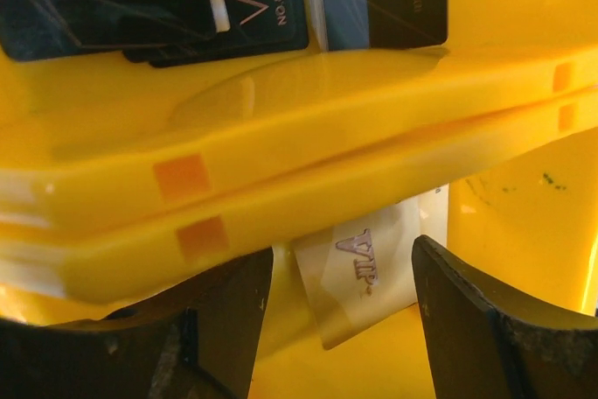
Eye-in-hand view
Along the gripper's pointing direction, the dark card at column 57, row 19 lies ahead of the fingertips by 17mm.
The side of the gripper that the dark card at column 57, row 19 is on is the left.
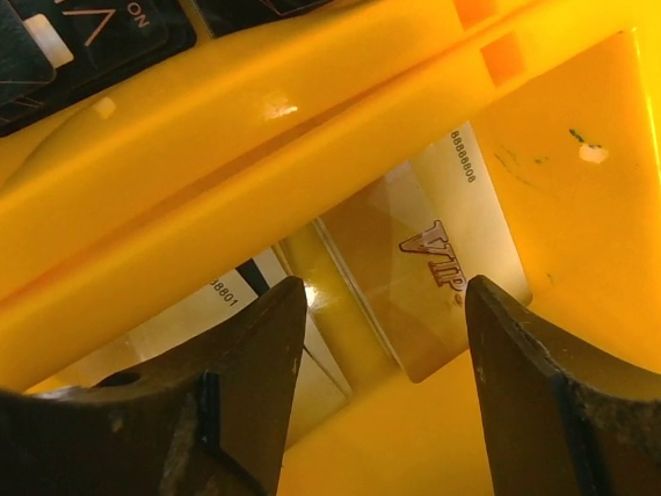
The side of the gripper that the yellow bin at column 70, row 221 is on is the left.
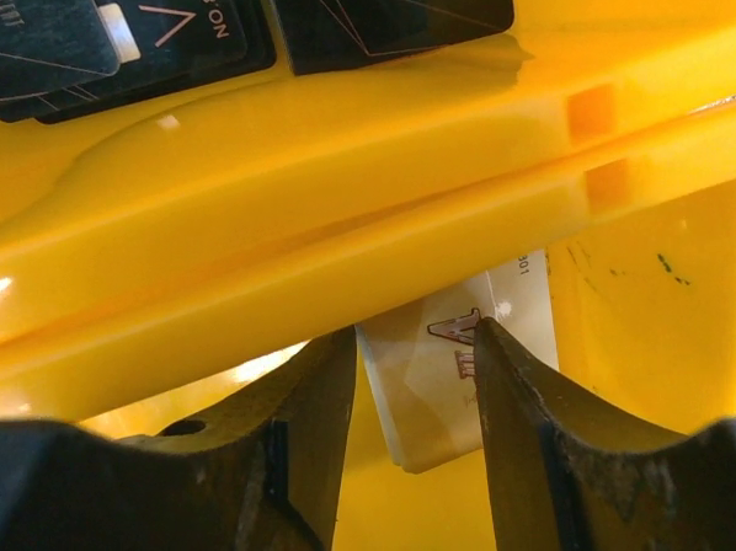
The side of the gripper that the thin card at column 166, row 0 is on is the left.
